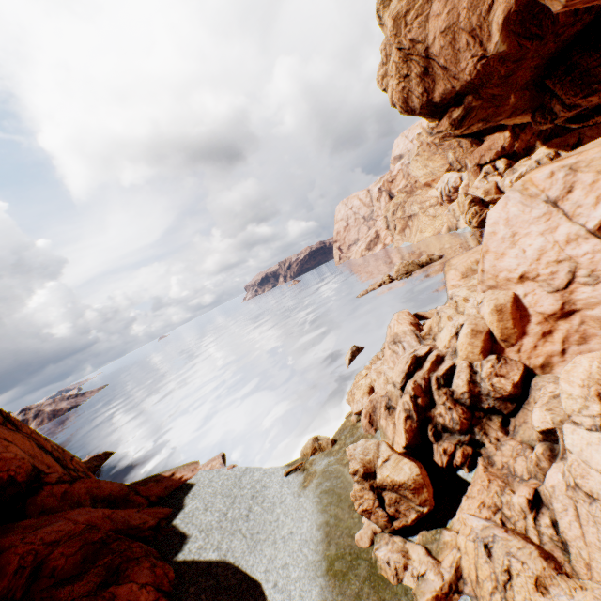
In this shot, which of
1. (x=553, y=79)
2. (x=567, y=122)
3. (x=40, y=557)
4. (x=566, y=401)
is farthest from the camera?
(x=567, y=122)

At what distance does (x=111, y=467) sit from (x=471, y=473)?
135ft

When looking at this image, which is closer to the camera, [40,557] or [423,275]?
[40,557]

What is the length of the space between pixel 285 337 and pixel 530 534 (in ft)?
159

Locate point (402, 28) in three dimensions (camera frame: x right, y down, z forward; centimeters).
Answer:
(1159, -3093, 3419)

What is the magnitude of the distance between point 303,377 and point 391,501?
22.1 m

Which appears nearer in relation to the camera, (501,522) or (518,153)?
(501,522)

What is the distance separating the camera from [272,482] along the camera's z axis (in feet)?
62.0

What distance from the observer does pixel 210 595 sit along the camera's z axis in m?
12.2

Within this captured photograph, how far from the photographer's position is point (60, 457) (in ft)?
86.1

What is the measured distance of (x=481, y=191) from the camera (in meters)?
64.2

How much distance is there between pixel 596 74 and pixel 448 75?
14011 mm

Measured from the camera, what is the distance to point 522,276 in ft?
40.6

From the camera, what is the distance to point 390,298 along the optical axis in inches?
1863

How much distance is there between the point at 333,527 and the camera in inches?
520

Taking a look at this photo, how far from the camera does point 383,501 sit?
12164 millimetres

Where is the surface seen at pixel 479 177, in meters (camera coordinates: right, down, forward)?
(39.51, -27.07, 66.38)

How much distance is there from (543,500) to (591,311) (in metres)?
6.91

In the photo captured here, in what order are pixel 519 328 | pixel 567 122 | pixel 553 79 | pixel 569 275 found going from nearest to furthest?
pixel 569 275 → pixel 519 328 → pixel 553 79 → pixel 567 122

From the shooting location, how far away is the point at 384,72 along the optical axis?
4175cm

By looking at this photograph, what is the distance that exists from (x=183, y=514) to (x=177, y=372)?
66578 mm

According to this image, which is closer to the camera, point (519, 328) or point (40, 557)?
point (519, 328)

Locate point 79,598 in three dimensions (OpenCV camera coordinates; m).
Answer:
(-8.56, 11.54, 11.63)
